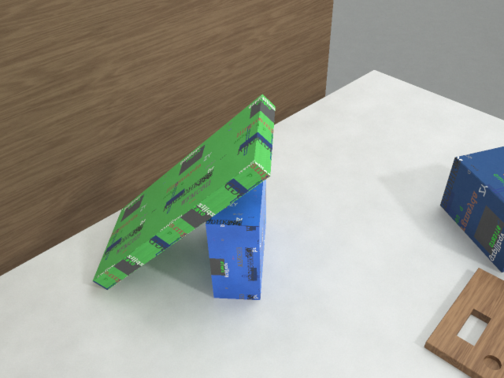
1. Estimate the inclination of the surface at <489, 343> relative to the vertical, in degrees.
Around 90 deg
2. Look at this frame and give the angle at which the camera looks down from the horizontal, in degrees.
Around 40 deg
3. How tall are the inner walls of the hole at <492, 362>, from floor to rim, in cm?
Around 0.5cm
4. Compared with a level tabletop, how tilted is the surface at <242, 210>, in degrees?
Around 0 deg
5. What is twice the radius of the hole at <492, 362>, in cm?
Around 1.4cm
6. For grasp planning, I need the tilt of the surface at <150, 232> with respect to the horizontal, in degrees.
Around 43 deg
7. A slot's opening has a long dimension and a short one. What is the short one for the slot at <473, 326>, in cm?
Around 1.7cm
